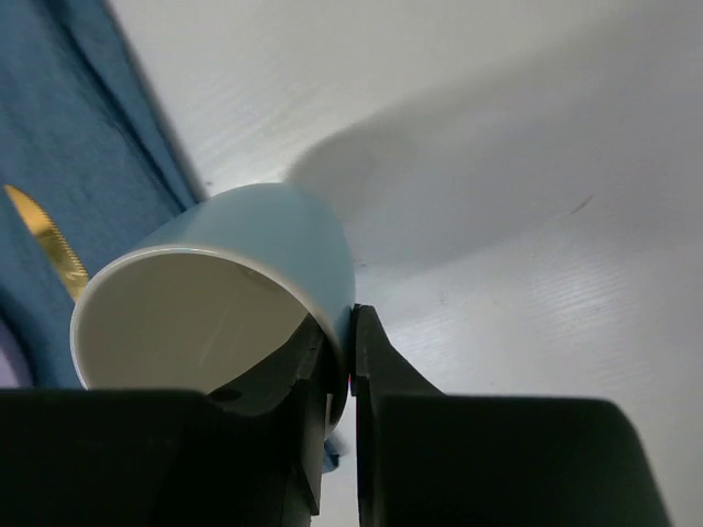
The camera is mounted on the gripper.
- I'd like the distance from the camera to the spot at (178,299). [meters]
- Looks like 0.165 meters.
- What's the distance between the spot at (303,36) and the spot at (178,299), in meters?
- I'd say 0.141 meters.
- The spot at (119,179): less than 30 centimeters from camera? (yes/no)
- yes
